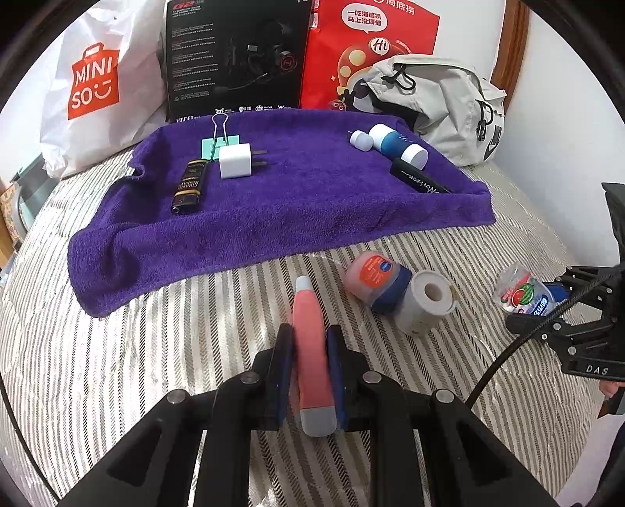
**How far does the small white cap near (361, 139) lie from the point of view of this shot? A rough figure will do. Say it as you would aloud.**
Twenty-six centimetres.

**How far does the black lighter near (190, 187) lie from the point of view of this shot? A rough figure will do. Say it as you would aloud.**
Eighteen centimetres.

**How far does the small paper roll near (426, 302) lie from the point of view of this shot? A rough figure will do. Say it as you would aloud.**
Eleven centimetres.

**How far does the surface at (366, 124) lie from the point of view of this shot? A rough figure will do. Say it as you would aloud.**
Twenty-nine centimetres.

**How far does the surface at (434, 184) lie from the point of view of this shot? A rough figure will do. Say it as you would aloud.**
Twenty-one centimetres.

